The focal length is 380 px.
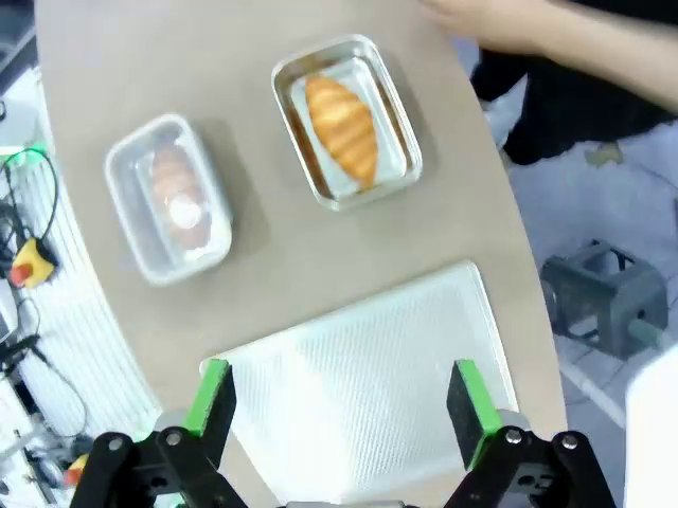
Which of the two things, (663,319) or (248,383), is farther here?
(663,319)

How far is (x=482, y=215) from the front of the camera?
0.470 metres

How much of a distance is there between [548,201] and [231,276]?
128.9 cm

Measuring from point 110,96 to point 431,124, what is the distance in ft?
1.518

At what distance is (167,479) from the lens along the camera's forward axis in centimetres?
8.6

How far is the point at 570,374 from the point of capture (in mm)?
1044

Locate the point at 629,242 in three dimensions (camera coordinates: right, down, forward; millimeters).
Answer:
(1260, -82, 1329)

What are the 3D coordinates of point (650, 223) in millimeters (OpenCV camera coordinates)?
(1395, -170, 1308)

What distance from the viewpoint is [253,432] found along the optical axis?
0.536m

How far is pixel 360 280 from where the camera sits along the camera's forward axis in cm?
49.1

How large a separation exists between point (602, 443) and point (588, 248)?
1.063 metres

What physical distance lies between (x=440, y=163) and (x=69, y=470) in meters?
1.010

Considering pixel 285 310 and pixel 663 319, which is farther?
pixel 663 319

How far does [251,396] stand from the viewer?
52.6cm

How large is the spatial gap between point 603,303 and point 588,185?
577 mm

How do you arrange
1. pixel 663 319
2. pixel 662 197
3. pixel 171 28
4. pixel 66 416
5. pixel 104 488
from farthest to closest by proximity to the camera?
pixel 662 197 > pixel 663 319 > pixel 66 416 > pixel 171 28 > pixel 104 488

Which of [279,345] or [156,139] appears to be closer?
[156,139]

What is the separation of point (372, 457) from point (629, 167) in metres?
1.572

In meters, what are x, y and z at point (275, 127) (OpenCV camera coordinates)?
(-0.081, -0.171, 0.462)

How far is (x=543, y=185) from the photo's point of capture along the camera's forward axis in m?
1.319

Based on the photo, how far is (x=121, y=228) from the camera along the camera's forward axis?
1.627 ft

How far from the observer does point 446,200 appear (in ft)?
1.539

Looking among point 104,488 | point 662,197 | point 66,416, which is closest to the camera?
point 104,488
